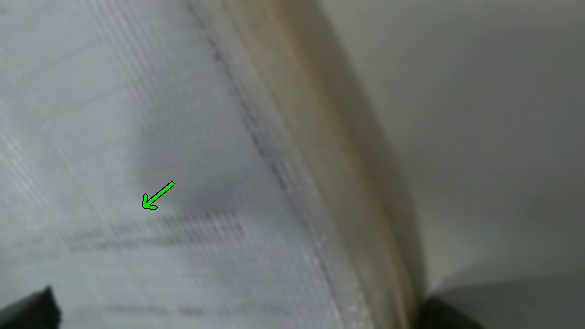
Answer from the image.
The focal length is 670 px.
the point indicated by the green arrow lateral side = Left
